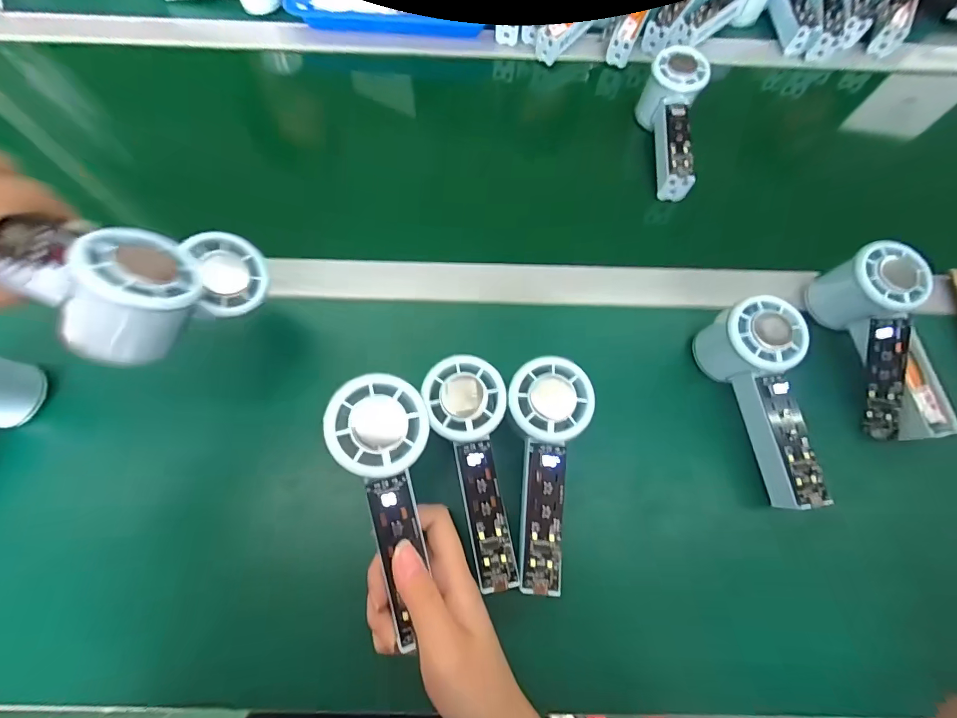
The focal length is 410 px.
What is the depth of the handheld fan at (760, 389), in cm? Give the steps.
Endpoints: (726, 308), (830, 504)
True span ≈ 17.1 cm
Apparent span = √((830 - 726)² + (504 - 308)²) = 222 px
Depth = focal length × true span / apparent span = 410 × 17.1 / 222 = 31.6 cm
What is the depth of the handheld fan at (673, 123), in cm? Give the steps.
Endpoints: (680, 45), (657, 199)
True span ≈ 16.3 cm
Apparent span = √((680 - 657)² + (199 - 45)²) = 156 px
Depth = focal length × true span / apparent span = 410 × 16.3 / 156 = 42.8 cm
